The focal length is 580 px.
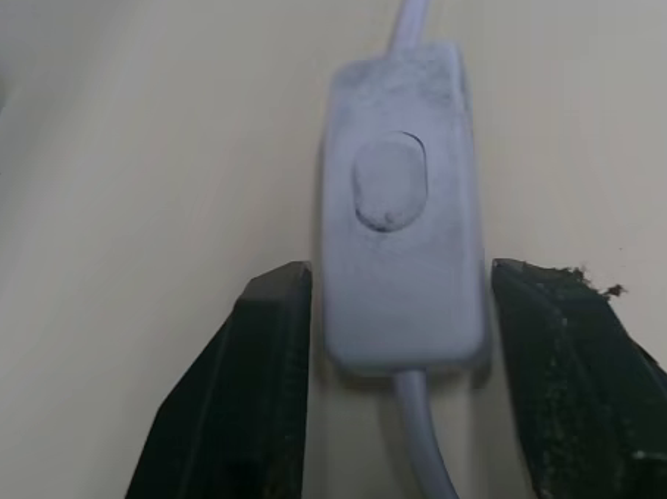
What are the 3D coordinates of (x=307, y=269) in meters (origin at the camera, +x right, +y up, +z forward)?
(-0.005, -0.004, 0.107)

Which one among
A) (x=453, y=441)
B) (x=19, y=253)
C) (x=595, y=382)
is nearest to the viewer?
(x=595, y=382)

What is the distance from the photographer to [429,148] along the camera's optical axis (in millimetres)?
97

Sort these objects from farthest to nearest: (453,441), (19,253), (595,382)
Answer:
(19,253), (453,441), (595,382)

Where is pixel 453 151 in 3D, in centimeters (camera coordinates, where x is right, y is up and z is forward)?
(2.0, 1.6, 9.4)

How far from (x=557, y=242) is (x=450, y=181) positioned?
2.5 cm

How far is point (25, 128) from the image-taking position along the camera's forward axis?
0.516 feet

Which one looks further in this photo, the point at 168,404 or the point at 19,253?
the point at 19,253

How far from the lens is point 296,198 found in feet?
0.406

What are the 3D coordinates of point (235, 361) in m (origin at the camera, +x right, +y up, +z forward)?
(-0.012, -0.014, 0.075)

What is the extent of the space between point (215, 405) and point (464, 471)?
4.4cm

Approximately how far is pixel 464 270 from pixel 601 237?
0.031 metres

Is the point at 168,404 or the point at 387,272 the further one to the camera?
the point at 387,272

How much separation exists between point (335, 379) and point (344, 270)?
0.018m

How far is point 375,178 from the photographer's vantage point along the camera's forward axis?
0.330ft

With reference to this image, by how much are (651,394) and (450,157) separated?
0.156ft

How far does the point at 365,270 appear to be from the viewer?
9.6cm

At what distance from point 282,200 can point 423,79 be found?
0.040 metres

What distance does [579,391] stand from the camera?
66 mm

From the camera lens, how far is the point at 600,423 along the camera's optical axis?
0.206ft

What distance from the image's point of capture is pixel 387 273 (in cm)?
9.5

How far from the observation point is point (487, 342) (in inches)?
3.62
